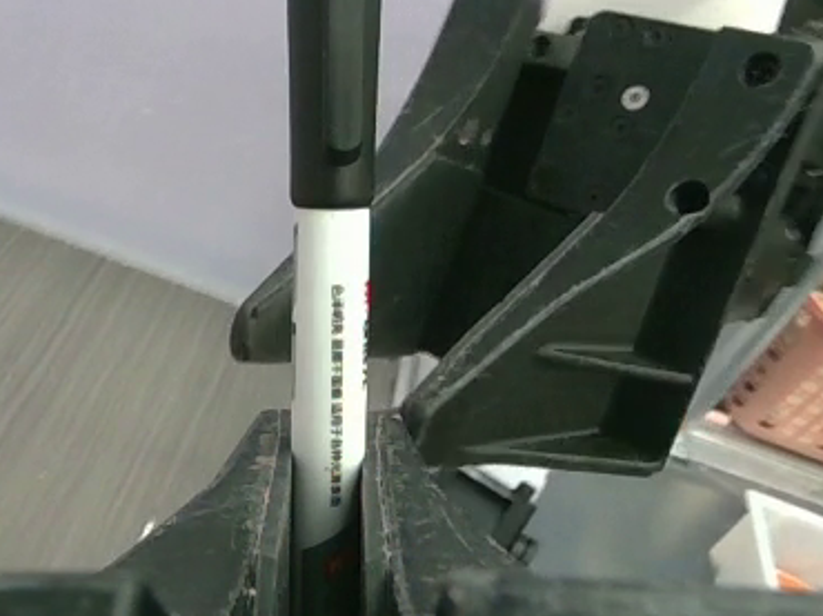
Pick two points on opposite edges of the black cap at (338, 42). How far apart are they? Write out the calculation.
Real size ≈ 1.1 cm
Opposite edges: (290, 42), (377, 42)
Apparent size = 377 - 290 = 87 px
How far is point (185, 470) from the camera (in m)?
0.689
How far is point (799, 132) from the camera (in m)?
0.189
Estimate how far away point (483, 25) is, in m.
0.225
